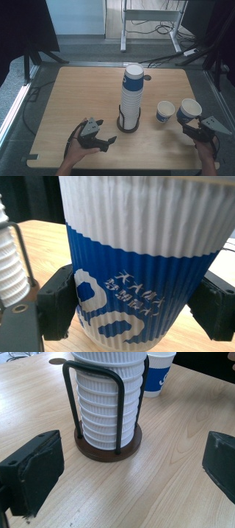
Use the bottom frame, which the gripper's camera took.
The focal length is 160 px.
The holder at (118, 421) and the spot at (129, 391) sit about 35mm from each other.
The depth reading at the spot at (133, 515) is 181mm.
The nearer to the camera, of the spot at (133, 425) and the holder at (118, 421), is the holder at (118, 421).
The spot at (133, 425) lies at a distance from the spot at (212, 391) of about 292mm.
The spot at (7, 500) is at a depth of 65mm.
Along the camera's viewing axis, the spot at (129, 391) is 170mm out.
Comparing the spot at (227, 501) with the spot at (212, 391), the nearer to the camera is the spot at (227, 501).
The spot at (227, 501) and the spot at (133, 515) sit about 121mm from each other.
